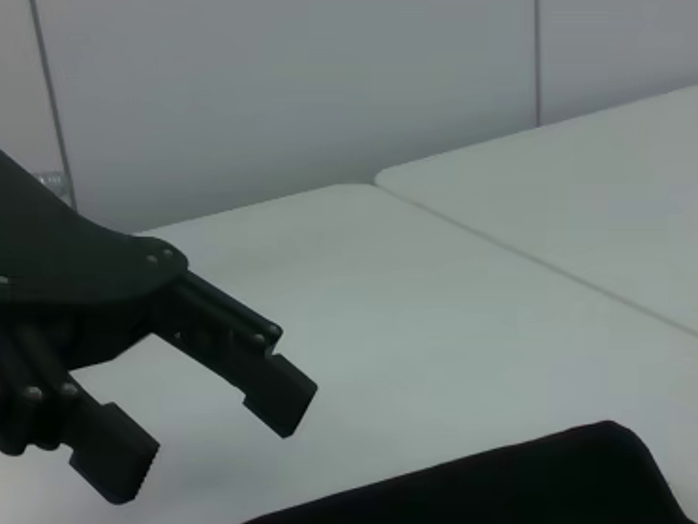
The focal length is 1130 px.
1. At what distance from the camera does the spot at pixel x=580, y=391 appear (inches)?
I'd estimate 20.8 inches.
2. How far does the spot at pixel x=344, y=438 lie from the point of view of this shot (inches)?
Close to 20.0 inches.
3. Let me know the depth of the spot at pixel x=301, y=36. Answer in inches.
Looks like 33.8 inches.
